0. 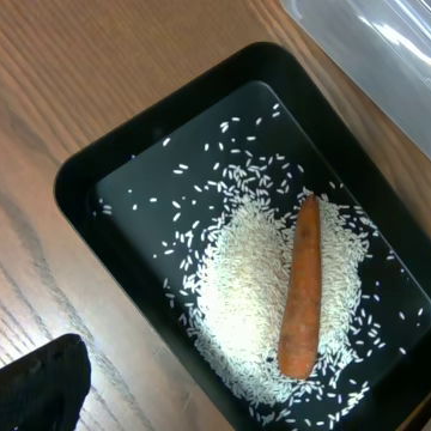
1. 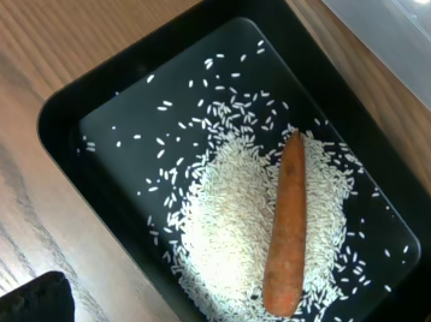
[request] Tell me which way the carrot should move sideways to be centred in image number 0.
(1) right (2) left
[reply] 2
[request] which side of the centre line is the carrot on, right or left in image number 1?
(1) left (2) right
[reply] 2
